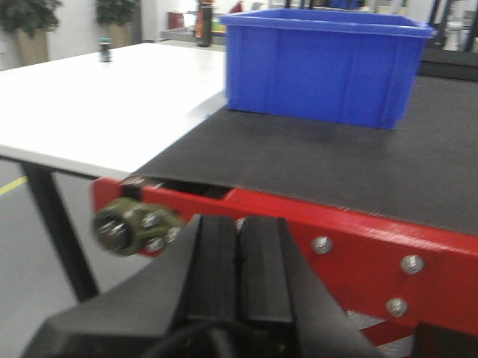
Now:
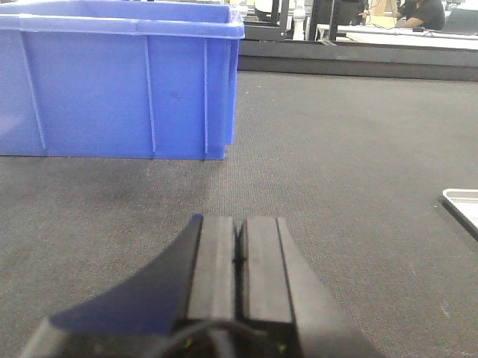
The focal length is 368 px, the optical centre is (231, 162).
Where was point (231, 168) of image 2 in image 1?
[401, 135]
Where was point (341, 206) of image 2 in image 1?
out of view
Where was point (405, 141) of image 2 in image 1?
out of view
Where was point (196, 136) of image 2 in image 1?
[377, 109]
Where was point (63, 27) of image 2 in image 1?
[304, 27]
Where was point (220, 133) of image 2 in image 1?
[396, 109]
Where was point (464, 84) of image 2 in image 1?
out of view
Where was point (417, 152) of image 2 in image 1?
out of view
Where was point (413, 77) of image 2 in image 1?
out of view
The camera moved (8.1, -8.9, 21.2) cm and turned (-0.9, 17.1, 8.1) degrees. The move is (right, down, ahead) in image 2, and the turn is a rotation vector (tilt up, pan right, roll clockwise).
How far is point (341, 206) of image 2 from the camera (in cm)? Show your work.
Same point in image 1: out of view, so can't triangulate
Depth ~ 39.9 cm
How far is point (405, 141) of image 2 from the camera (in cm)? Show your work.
Same point in image 1: out of view, so can't triangulate
Depth ~ 59.4 cm
